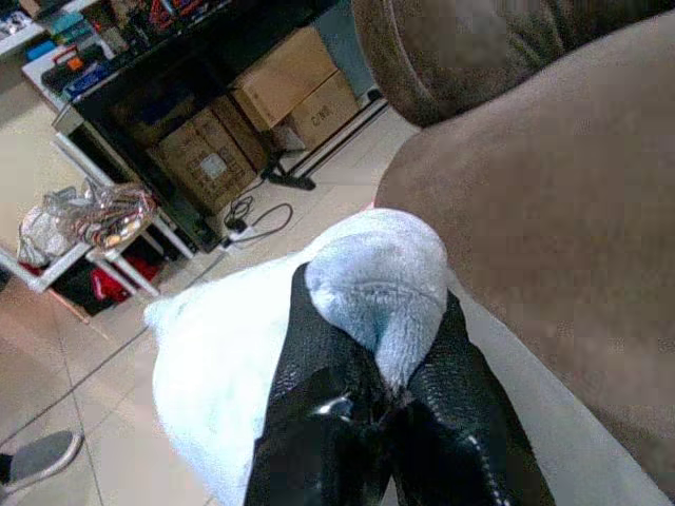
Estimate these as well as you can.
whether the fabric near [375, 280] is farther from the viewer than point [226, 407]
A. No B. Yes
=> A. No
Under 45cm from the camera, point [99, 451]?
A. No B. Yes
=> A. No
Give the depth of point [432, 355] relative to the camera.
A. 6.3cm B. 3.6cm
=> A. 6.3cm
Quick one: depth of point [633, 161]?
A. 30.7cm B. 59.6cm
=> A. 30.7cm
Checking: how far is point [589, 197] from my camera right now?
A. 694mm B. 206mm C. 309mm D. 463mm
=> C. 309mm
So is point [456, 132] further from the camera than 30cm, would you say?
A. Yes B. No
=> A. Yes
